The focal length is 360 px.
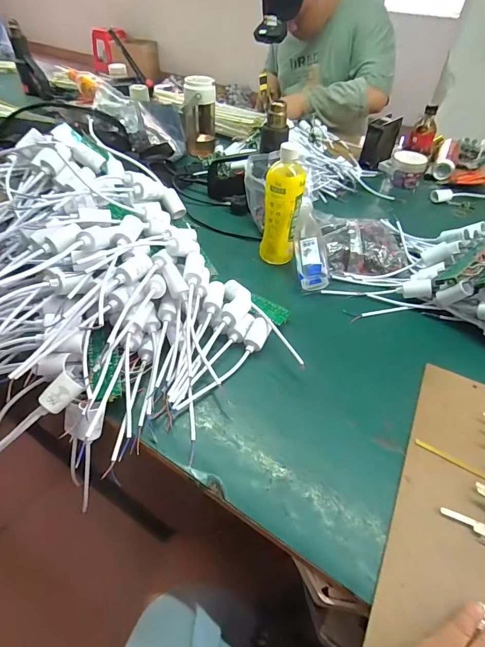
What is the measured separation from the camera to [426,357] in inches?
21.41

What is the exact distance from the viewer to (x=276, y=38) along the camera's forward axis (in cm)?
103.5

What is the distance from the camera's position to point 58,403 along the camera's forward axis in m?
0.425

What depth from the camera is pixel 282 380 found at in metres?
0.509

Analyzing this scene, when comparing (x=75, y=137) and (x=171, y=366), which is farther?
(x=75, y=137)

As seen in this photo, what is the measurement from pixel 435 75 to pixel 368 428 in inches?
77.33

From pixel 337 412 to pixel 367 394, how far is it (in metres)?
0.052

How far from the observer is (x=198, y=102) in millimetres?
920

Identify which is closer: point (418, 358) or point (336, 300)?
point (418, 358)

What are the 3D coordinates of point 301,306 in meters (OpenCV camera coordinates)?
(0.099, -0.028, 0.605)

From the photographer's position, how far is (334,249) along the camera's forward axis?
669 mm

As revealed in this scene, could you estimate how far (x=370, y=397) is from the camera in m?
0.485

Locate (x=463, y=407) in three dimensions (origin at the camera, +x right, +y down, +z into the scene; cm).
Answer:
(28.7, 10.9, 47.3)

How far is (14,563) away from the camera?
1.035 meters

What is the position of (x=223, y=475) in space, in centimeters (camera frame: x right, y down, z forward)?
(-2.1, 16.8, 40.2)

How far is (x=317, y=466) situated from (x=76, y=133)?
62.0 centimetres

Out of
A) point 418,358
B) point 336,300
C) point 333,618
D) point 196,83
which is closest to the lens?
point 333,618

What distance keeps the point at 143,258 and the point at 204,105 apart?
0.644 metres

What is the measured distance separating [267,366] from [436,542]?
275mm

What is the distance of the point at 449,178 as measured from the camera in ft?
3.069

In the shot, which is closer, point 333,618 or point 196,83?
point 333,618

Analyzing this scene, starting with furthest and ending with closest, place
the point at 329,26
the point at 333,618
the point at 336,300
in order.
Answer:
the point at 329,26, the point at 336,300, the point at 333,618

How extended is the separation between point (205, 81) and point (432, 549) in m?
1.015
